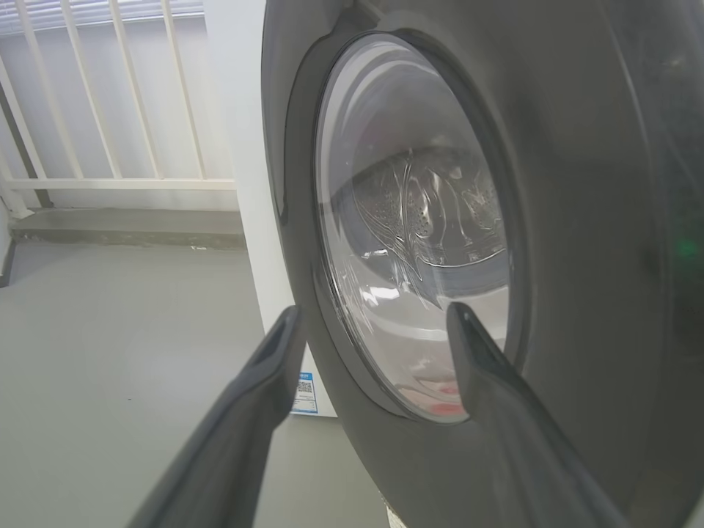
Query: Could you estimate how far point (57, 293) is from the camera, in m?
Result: Roughly 1.31 m from the viewpoint.
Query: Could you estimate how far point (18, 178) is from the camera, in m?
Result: Roughly 1.80 m from the viewpoint.
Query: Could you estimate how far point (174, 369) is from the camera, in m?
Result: Roughly 0.91 m from the viewpoint.
